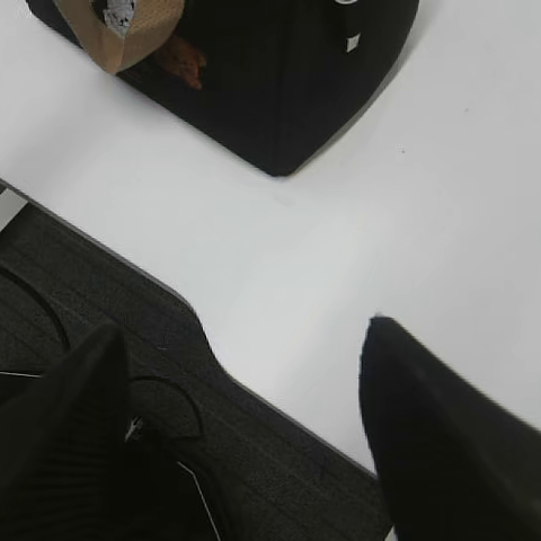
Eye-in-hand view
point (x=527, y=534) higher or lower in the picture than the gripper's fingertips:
Lower.
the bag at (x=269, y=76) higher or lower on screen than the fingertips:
Higher.
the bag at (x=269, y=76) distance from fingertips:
22 cm.
